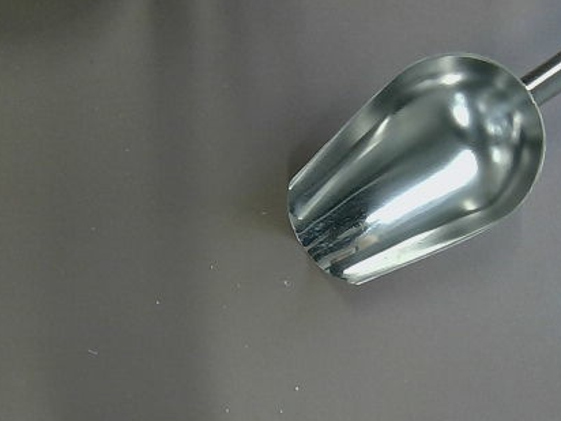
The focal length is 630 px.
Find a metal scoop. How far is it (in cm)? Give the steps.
Location: (440, 156)
Edge pixels: (438, 55), (538, 172)
Apparent span = sqrt((538 - 438)^2 + (172 - 55)^2) = 154 px
Real span ≈ 8.3 cm
Depth = focal length * real span / apparent span = 630 * 8.3 / 154 = 34.0 cm
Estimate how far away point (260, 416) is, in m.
0.373
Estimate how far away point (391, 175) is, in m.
0.353
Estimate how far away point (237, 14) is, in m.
0.370
